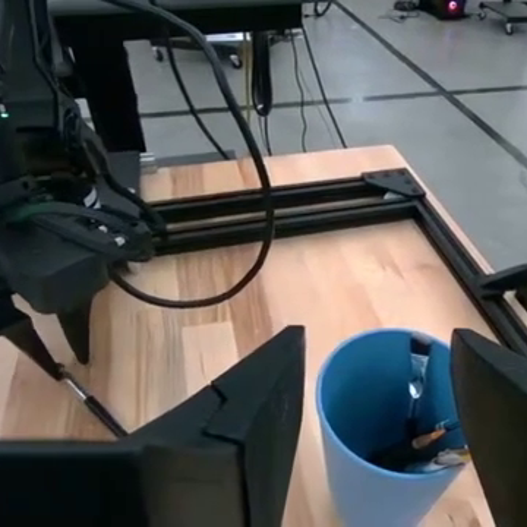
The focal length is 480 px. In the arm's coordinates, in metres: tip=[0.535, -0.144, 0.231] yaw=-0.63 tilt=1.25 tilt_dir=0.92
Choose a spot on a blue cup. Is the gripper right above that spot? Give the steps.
Blue cup: at (400, 426)
Where the gripper would land: below the image
Error right in the image: about 0.036 m
Error up in the image: about 0.091 m
Image right, in the arm's axes = (cos(yaw), sin(yaw)) = (cos(-0.63), sin(-0.63)) = (0.808, -0.589)
Image up, in the arm's axes = (-sin(yaw), cos(yaw)) = (0.589, 0.808)
Move = error right * image right + error up * image up = 0.036 * (0.808, -0.589) + 0.091 * (0.589, 0.808) = (0.083, 0.052) m
New position = tip + move = (0.535, -0.144) + (0.083, 0.052) = (0.618, -0.092) m
Length of the move = sqrt(0.083^2 + 0.052^2) = 0.098 m
Lined up (within 0.02 m)? 0.098 >= 0.02, so no
